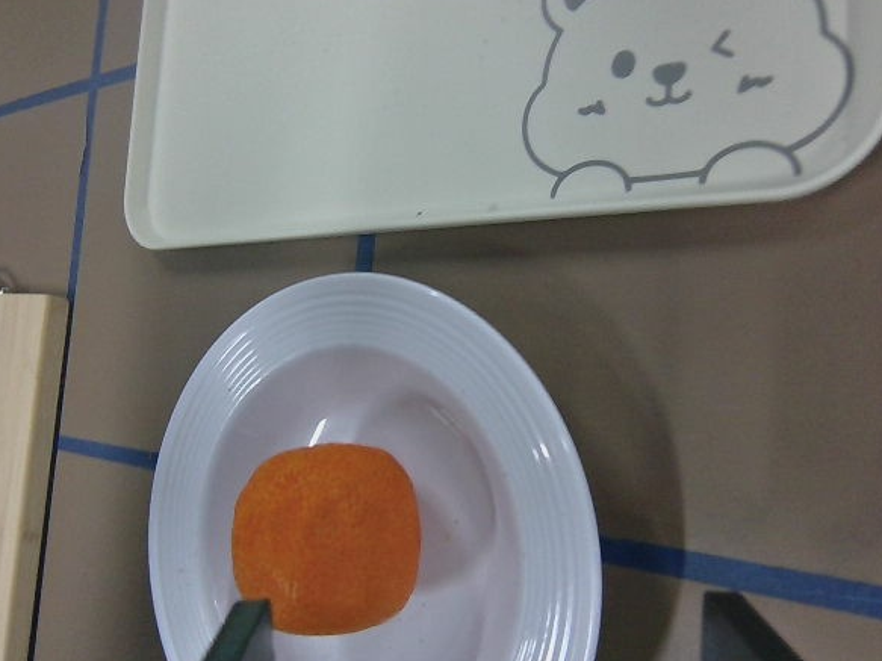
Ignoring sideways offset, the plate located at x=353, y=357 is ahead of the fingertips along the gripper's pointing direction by 135 mm.
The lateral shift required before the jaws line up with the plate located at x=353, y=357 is 45 mm to the left.
